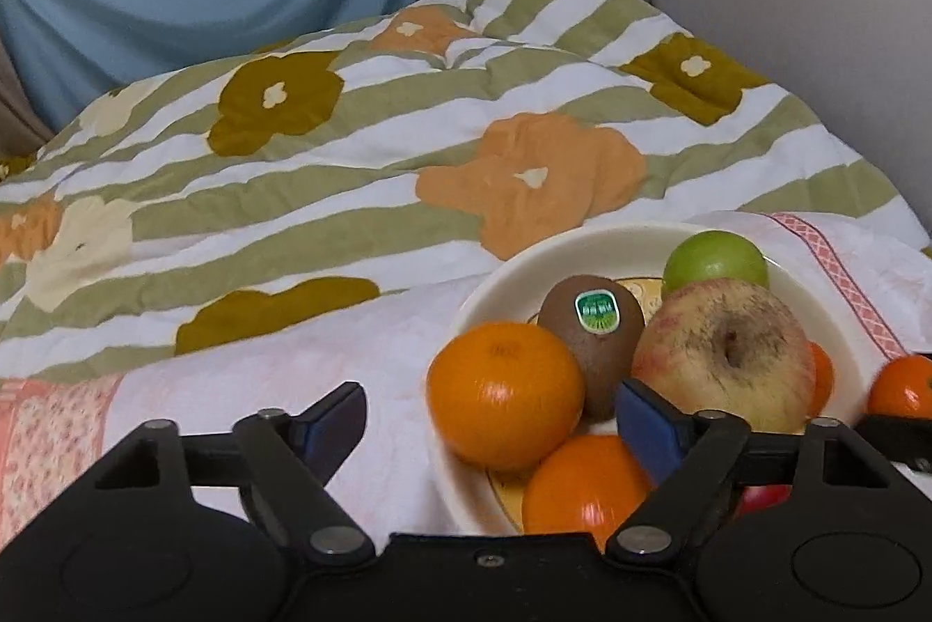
<question>Before I do anything, I need to know how wide the large orange @ <504, 387> is. A rough figure will do.</question>
<answer>around 56 mm</answer>
<question>Please determine how far apart the heaped cream ceramic bowl @ <628, 252> and the large orange @ <504, 387> are. A rough figure will do.</question>
<answer>around 125 mm</answer>
<question>Seen from the camera, which is farther off, the heaped cream ceramic bowl or the large orange @ <504, 387>?</question>
<answer>the heaped cream ceramic bowl</answer>
